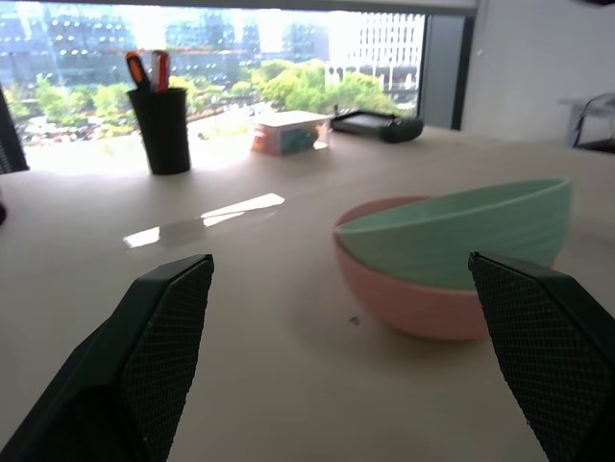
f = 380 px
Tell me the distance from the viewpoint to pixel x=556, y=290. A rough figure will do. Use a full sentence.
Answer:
Relative to the camera, pixel x=556, y=290 sits at a depth of 73 mm.
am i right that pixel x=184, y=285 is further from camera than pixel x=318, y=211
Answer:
no
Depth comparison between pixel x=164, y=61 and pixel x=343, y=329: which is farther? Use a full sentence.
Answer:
Comparing how far pixel x=164, y=61 and pixel x=343, y=329 are from the camera, the farther is pixel x=164, y=61.
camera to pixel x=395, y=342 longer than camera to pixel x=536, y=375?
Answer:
yes
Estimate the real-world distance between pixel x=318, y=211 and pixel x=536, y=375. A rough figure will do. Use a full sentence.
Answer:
The segment joining pixel x=318, y=211 and pixel x=536, y=375 has a length of 355 mm.
